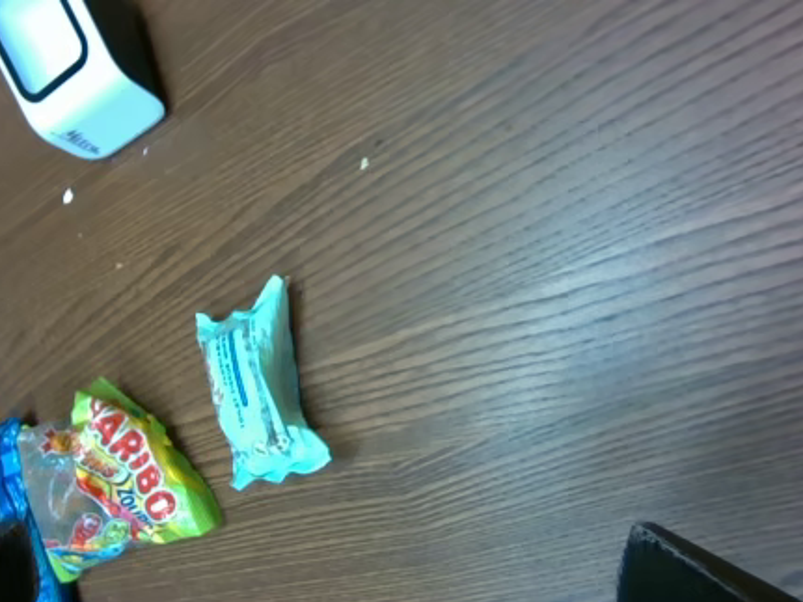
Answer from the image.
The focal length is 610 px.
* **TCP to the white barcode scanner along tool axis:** 37.5 cm
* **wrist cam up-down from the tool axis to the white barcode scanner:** up by 7.7 cm
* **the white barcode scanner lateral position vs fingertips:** left by 17.3 cm
